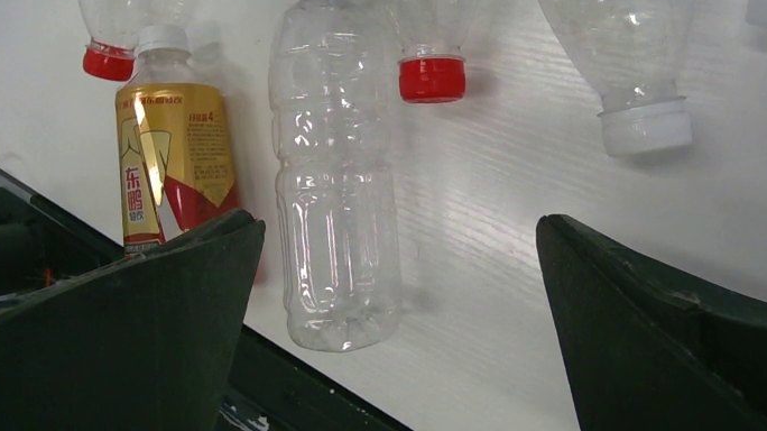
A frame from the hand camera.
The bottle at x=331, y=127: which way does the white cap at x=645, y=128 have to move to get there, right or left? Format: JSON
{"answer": "left"}
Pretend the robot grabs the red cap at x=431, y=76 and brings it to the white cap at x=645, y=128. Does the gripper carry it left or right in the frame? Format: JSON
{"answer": "right"}
